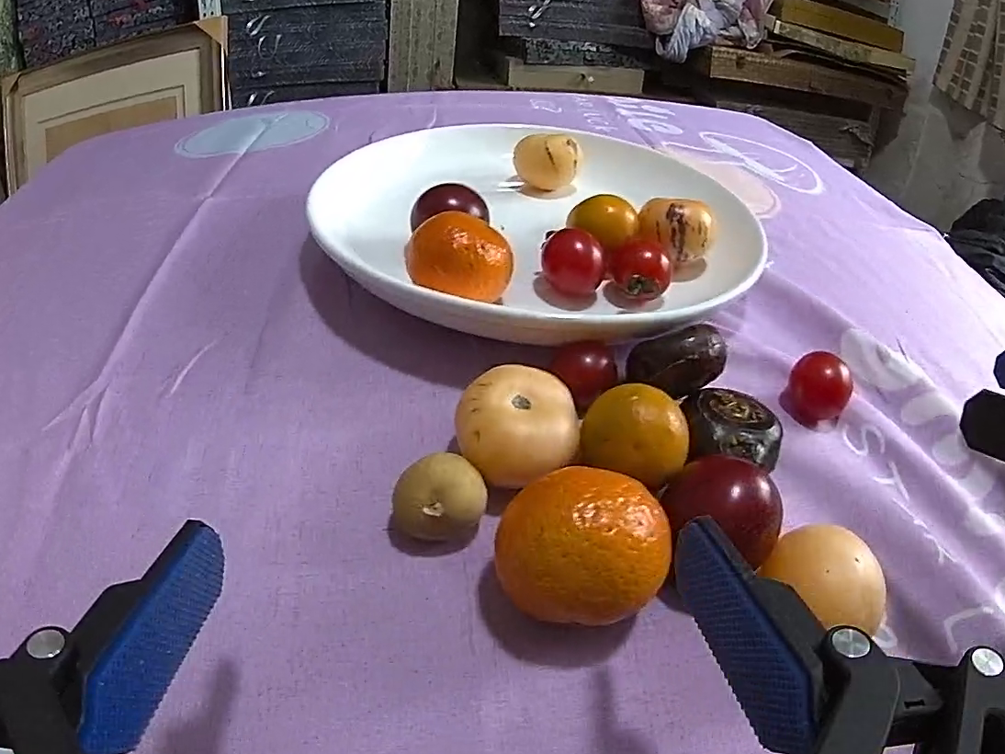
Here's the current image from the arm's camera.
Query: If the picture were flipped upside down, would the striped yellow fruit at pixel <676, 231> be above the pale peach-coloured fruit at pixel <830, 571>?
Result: no
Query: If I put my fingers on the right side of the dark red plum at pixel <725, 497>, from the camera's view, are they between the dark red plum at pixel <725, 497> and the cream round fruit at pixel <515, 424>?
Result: no
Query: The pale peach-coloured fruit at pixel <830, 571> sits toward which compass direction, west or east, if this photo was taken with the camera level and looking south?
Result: west
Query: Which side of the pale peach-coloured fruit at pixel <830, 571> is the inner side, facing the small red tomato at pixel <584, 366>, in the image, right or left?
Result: left
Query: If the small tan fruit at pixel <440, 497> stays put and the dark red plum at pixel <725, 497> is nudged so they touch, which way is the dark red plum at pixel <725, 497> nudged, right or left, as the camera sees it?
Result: left
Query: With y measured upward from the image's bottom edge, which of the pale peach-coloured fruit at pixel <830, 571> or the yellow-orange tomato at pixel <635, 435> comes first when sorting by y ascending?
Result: the pale peach-coloured fruit
